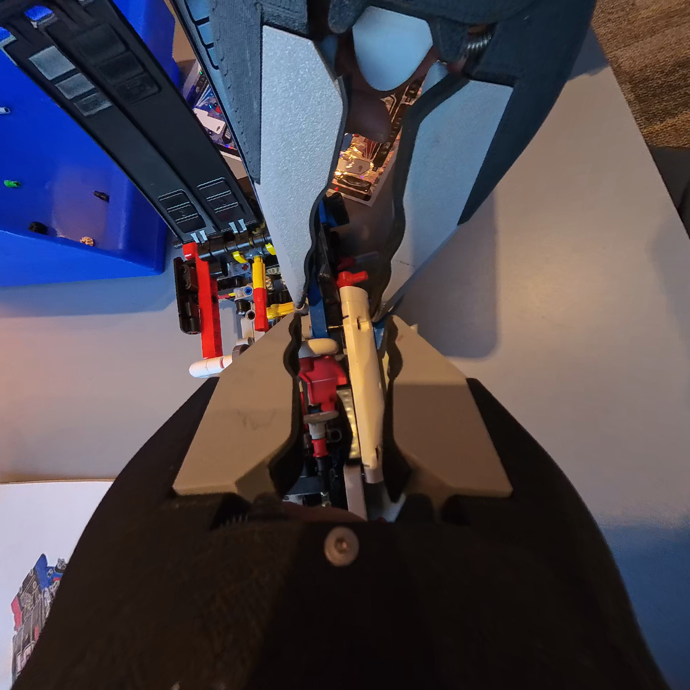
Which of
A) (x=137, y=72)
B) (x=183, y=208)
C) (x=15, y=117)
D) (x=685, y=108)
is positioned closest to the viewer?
(x=137, y=72)

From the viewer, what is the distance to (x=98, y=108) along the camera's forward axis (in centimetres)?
10.7

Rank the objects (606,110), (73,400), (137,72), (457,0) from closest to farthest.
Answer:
1. (457,0)
2. (137,72)
3. (606,110)
4. (73,400)

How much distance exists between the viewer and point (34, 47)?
0.090 meters

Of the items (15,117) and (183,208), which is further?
(15,117)

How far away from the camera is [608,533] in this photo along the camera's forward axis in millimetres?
154

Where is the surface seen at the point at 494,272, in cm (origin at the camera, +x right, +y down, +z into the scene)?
(9.4, -4.6, 18.2)

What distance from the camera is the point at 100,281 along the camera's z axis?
0.246m

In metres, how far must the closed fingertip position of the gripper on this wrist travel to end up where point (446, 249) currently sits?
0.090

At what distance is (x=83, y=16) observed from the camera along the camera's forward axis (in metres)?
0.084

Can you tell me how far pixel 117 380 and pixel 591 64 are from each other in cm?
39.7

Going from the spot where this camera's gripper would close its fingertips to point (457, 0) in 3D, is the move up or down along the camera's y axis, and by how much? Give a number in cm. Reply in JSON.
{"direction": "up", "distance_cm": 6.7}

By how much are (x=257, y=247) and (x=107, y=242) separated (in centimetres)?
10.2

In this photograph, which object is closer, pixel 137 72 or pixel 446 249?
pixel 137 72

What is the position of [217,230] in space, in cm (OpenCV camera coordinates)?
(-7.0, -6.3, 15.9)

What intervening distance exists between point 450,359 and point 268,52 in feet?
0.528

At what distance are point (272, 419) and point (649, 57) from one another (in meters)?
1.397

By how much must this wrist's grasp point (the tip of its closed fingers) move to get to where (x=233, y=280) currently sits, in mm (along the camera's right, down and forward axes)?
(-71, -26, 31)

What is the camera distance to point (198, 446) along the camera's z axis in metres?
0.071

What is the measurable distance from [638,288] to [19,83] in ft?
1.708

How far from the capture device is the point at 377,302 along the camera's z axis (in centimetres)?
14.4

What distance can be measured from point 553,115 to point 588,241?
0.087 m

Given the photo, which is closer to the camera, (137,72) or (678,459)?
(137,72)

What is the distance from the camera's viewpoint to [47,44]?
0.090 m

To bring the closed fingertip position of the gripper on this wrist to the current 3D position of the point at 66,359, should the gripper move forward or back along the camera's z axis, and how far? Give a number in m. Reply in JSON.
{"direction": "forward", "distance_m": 0.092}

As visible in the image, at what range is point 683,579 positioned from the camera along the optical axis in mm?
146

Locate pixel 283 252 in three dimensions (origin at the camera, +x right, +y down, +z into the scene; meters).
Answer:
(-0.026, -0.040, 0.124)
